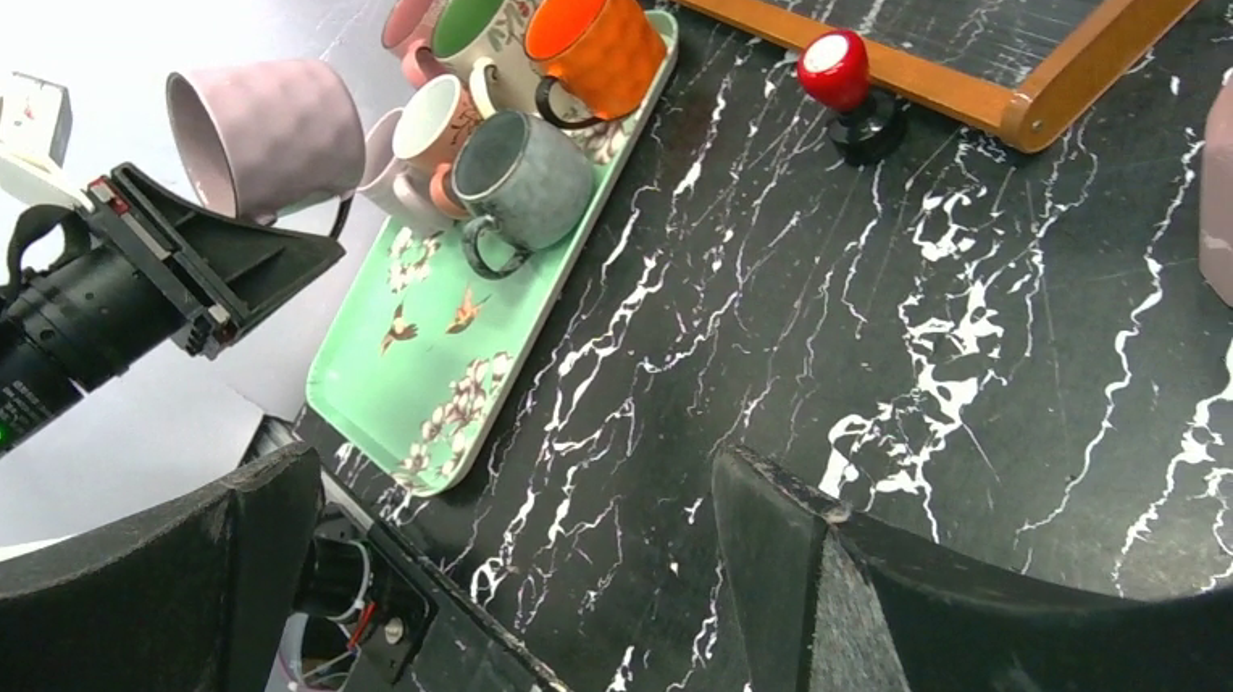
Input: How wide is the grey mug where the fingers would close on it? Measure in cm.
Output: 10.9 centimetres
Input: The green tray — depth? Measure in cm.
Output: 64.9 centimetres
Input: Estimate how far from the lens the grey mug is. Measure in cm.
Output: 50.4 centimetres
